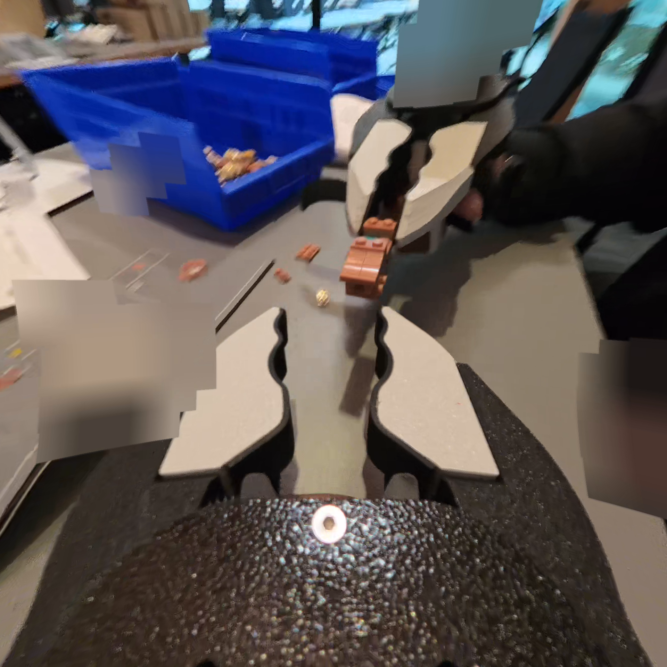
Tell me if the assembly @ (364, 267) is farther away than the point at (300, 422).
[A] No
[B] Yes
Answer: [A] No
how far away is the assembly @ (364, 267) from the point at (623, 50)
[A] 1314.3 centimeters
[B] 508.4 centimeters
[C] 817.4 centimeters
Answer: [B] 508.4 centimeters
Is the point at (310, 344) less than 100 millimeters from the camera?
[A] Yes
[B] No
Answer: [B] No
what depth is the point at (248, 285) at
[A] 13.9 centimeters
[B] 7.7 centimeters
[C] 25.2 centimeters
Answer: [C] 25.2 centimeters
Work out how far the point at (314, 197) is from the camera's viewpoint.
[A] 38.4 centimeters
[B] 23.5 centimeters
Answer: [B] 23.5 centimeters
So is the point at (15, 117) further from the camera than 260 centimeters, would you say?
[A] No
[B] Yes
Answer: [A] No
